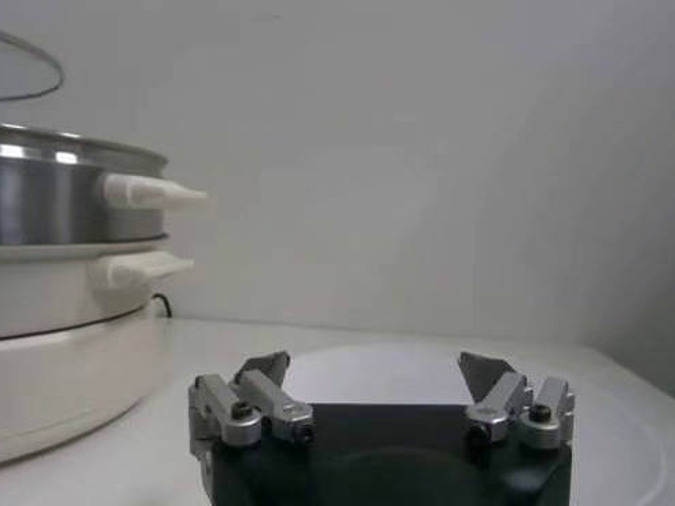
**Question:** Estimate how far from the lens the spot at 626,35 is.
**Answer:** about 24.8 inches

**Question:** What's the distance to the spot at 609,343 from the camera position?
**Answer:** about 26.8 inches

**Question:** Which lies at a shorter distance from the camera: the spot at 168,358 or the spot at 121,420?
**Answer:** the spot at 121,420

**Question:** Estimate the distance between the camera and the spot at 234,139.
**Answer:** about 27.3 inches

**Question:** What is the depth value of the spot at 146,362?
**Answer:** about 15.8 inches

